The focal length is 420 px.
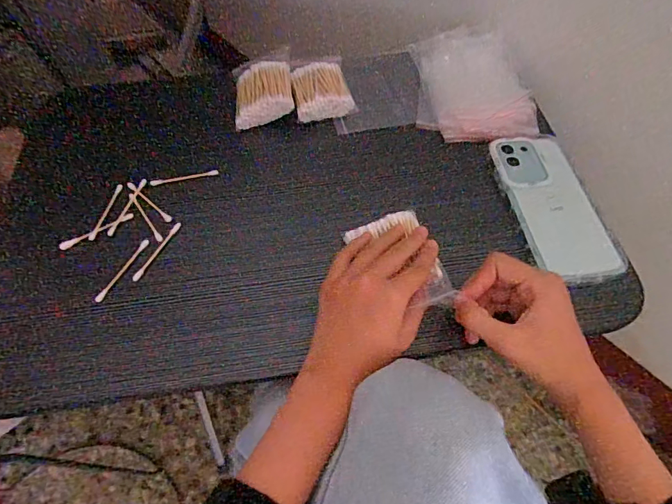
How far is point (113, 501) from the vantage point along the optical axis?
0.713 metres

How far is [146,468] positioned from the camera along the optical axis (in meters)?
0.734

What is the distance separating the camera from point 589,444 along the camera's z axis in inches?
11.58

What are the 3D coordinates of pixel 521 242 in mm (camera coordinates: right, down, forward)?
(170, -9, 394)

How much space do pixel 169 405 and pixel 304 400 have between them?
595mm

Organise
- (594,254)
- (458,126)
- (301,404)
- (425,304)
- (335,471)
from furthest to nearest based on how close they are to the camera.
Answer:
(458,126) > (594,254) > (425,304) > (301,404) > (335,471)

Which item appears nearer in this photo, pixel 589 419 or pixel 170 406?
pixel 589 419

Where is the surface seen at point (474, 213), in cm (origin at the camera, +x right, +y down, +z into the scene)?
(14.4, -4.0, 44.2)

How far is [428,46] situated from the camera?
1.664 ft

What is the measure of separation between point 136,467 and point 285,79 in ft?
2.298

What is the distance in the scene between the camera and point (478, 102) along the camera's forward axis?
0.465 m

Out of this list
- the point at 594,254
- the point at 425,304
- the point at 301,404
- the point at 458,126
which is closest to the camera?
the point at 301,404

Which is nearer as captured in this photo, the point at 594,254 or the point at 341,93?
the point at 594,254

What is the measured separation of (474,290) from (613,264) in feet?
0.480

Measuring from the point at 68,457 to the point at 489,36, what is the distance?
941 millimetres

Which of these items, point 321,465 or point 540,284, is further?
point 540,284

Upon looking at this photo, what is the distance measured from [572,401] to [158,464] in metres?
0.712

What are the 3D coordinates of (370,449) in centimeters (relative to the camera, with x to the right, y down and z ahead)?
(2.1, 12.1, 25.9)

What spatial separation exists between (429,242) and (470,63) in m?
0.262

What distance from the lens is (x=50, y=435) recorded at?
2.455 ft

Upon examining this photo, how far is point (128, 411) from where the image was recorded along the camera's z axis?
0.772 m

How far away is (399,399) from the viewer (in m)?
0.266

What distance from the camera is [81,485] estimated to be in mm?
718
